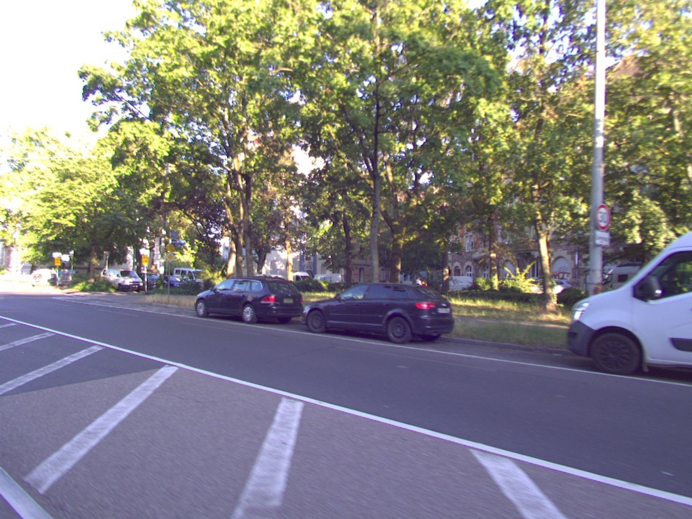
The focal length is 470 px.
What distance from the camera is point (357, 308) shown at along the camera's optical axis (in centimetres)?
1173

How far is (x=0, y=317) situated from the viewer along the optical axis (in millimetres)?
12435

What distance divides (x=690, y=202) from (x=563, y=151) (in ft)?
25.2

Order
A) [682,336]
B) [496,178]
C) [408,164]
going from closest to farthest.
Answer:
[682,336] → [496,178] → [408,164]

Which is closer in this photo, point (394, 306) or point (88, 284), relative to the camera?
point (394, 306)

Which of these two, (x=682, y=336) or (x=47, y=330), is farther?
(x=47, y=330)

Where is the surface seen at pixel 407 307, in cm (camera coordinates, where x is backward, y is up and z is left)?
(-1088, -109, -141)

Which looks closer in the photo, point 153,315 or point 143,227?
point 153,315

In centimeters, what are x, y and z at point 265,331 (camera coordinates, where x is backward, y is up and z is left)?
(-1194, -180, 207)

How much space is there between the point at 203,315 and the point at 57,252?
94.4 feet

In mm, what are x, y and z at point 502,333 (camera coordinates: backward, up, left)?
(-11789, -1784, -3832)

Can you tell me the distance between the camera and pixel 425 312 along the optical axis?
426 inches

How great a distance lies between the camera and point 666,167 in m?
14.8

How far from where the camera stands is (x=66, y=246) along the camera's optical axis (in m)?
45.2

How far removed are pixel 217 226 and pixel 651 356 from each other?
29.4 metres

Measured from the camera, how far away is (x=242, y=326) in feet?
42.2

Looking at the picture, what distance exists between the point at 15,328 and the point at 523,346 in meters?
11.6

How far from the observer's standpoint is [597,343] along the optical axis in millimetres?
8278

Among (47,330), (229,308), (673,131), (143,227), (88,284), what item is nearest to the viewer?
(47,330)

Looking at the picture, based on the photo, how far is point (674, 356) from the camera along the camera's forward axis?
760cm

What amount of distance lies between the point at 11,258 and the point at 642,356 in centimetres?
6454

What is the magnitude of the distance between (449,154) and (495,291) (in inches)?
713

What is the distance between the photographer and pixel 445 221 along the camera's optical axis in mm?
24108
